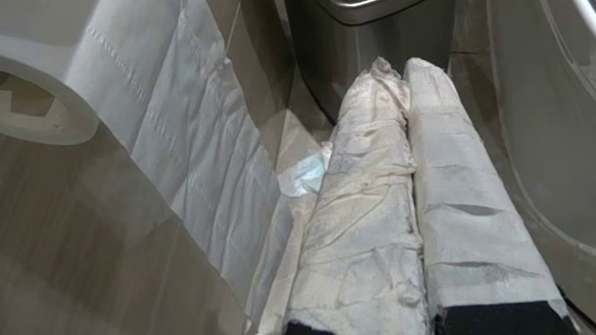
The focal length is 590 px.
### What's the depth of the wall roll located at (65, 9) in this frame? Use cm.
about 21.1 cm

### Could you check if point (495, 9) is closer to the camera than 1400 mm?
yep

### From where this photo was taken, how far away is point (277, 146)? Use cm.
about 85.6 cm

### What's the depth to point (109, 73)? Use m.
about 0.226 m

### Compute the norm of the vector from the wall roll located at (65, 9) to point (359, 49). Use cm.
about 47.8 cm

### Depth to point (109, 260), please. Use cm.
about 43.1 cm

